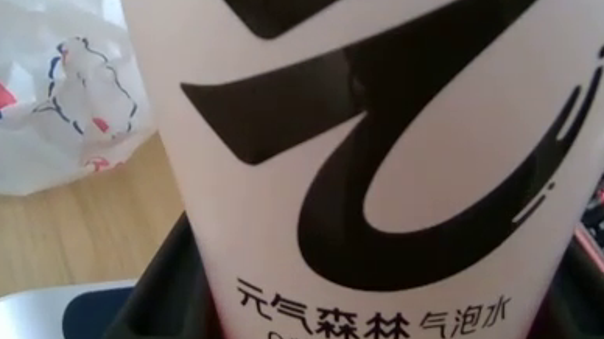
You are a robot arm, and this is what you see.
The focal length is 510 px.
Point <3, 204> and the bottle located at <374, 142>: distance? Reply in plain English.
Answer: Point <3, 204> and the bottle located at <374, 142> are 8.6 in apart.
Is the bottle located at <374, 142> at less than 1 in from the camera? True or false?
Answer: false
What is the depth value of point <39, 187>? Reply in plain English.
Answer: The depth of point <39, 187> is 8.9 in.
Say the depth of point <329, 241>. Reply in plain English.
Answer: The distance from the camera to point <329, 241> is 2.4 in.
Depth of point <3, 204> minus depth of point <576, 299>? Reply in plain English.
Answer: The additional distance from the camera to point <3, 204>, beyond point <576, 299>, is 5.5 in.
